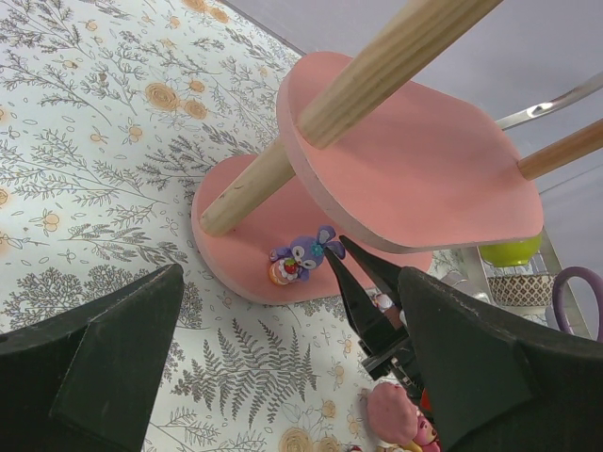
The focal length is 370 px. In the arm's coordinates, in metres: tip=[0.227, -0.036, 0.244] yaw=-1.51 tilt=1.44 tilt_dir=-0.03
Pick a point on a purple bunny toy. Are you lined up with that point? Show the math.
Purple bunny toy: at (294, 261)
Spot straight below the gripper: (135, 361)
Offset right in the picture ≈ 0.115 m
Offset up in the picture ≈ 0.101 m
Picture right, in the arm's axes = (cos(yaw), sin(yaw)) = (cos(-1.51), sin(-1.51)) = (0.061, -0.998)
Picture up, in the arm's axes = (-sin(yaw), cos(yaw)) = (0.998, 0.061)
Move = offset right × picture right + offset up × picture up = 0.115 × (0.061, -0.998) + 0.101 × (0.998, 0.061) = (0.108, -0.109) m
Goal = tip + move = (0.227, -0.036) + (0.108, -0.109) = (0.335, -0.145) m
Length of the move = √(0.108² + (-0.109)²) = 0.153 m
Lined up (within 0.02 m)? 0.153 ≥ 0.02, so no
